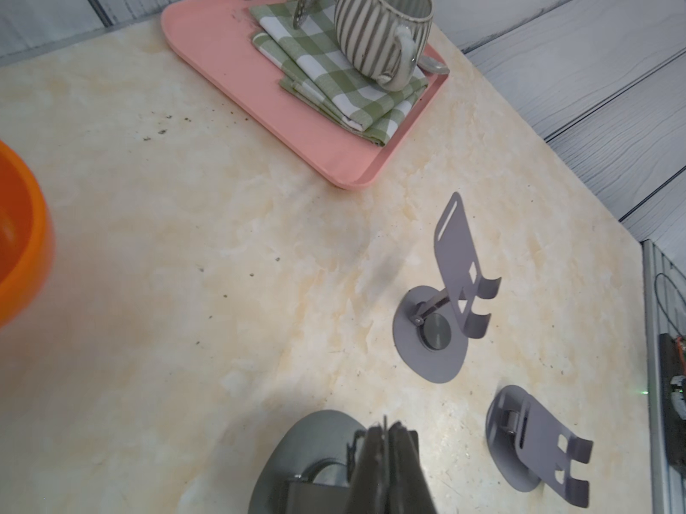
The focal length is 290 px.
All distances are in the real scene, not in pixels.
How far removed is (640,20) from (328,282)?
1.860 ft

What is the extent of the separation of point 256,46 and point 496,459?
0.425 meters

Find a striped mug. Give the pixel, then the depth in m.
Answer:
[380, 35], 0.287 m

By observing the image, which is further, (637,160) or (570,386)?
(637,160)

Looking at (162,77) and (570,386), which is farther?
(570,386)

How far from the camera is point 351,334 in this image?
234 mm

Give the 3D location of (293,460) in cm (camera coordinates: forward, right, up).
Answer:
(18.5, -3.1, -12.3)

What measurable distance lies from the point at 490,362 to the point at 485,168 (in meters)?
0.252

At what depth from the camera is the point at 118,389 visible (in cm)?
17.7

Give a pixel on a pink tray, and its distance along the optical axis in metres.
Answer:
(224, 66), 0.280 metres

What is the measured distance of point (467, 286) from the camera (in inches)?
7.83

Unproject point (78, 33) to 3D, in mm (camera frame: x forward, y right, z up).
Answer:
(253, -194, 155)

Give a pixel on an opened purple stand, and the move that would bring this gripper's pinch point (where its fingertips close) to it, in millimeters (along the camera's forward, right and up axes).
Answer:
(456, 267), offset (94, 65, 48)

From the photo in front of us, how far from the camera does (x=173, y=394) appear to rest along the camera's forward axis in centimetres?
18.4

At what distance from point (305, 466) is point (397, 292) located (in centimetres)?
14.6

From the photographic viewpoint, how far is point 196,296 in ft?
0.684

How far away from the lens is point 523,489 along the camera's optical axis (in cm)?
23.4

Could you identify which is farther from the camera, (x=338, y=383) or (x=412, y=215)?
(x=412, y=215)

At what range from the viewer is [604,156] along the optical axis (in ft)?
1.592

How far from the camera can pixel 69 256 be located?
0.194m
